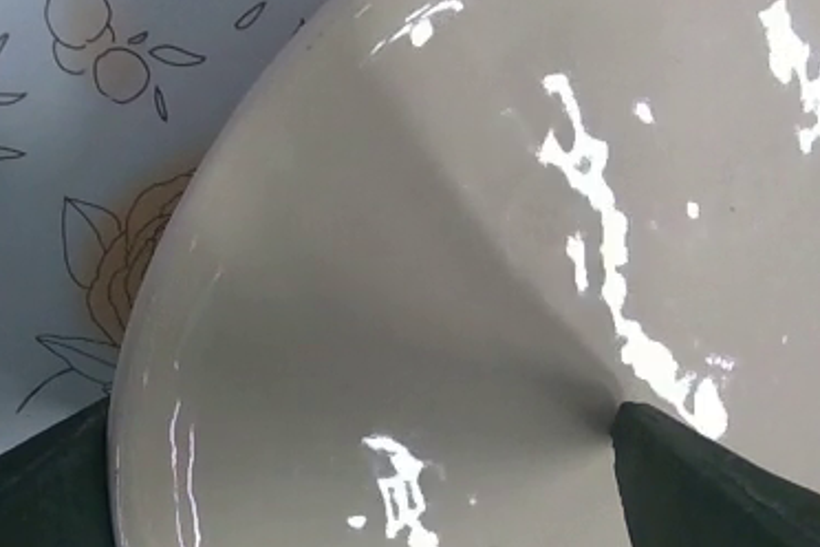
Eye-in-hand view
(1) Could you work out how far sideways the hand must move to line up with the cream plate at pixel (708, 122) in cm?
Solution: 5.4 to the right
(2) How far away along the pointing direction is the cream plate at pixel (708, 122) from the gripper fingertips in cm?
Solution: 3.3
